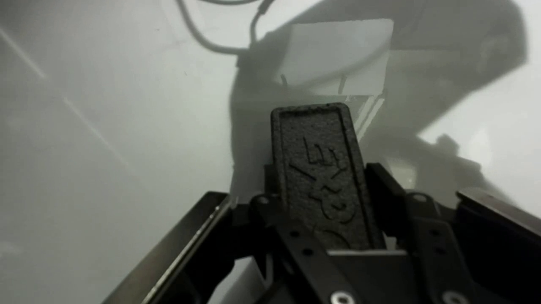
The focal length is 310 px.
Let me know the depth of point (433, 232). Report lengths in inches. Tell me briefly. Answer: 3.8 inches or so.
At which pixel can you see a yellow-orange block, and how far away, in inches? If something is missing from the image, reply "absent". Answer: absent
